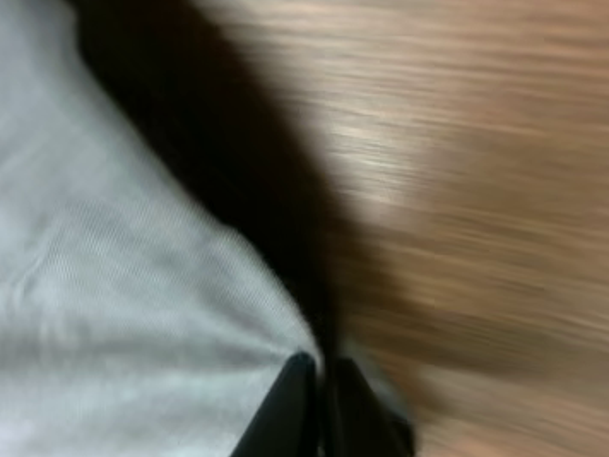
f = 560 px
How far is the grey cloth located at (38, 326) from the end of the gripper fingers, in centimetres? No need to be exact. Just the number. -> 8
